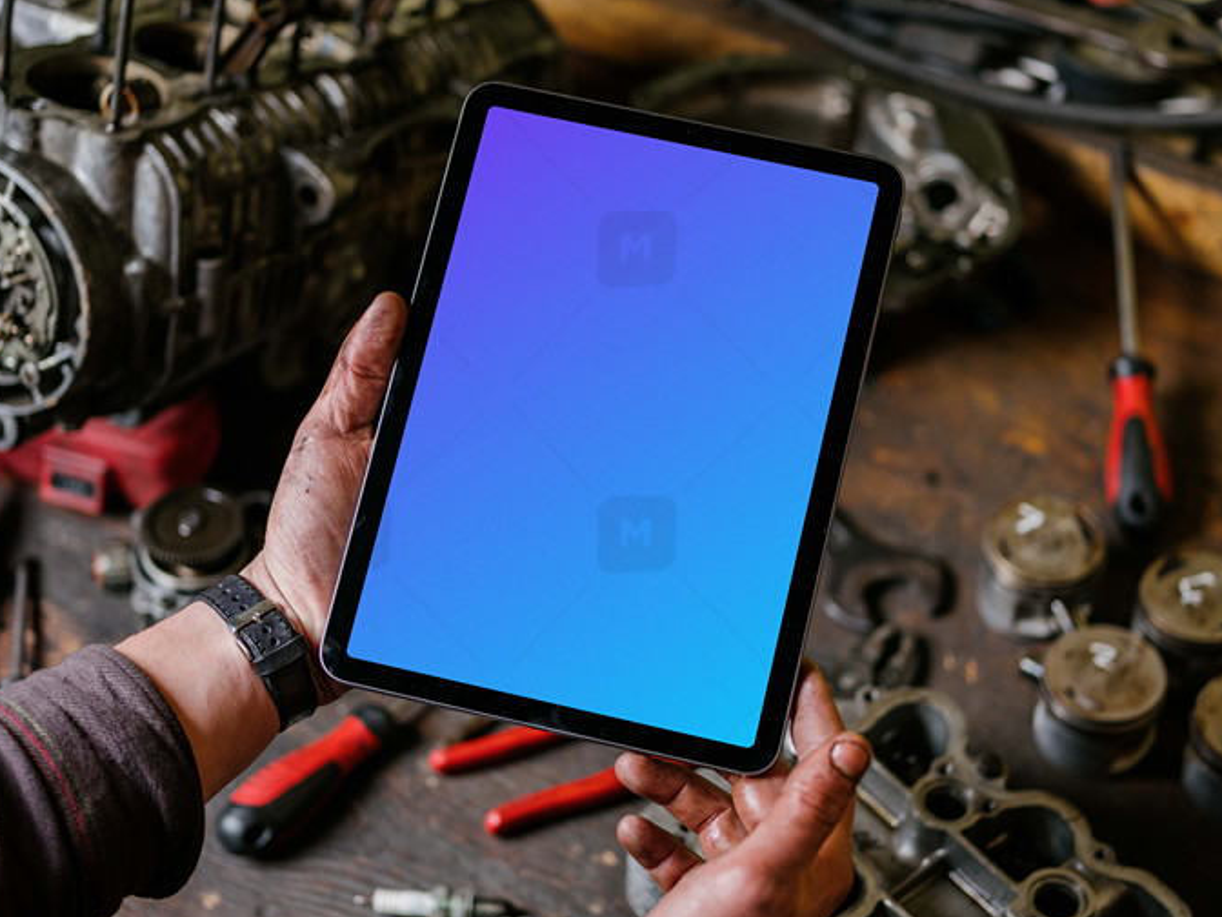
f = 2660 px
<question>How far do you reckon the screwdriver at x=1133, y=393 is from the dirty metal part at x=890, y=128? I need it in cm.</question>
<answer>26.2 cm.</answer>
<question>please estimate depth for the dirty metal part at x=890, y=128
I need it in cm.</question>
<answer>176.2 cm.</answer>
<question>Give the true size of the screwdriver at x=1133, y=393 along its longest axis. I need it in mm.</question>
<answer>233 mm.</answer>
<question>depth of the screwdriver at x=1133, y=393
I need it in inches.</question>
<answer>64.3 in.</answer>
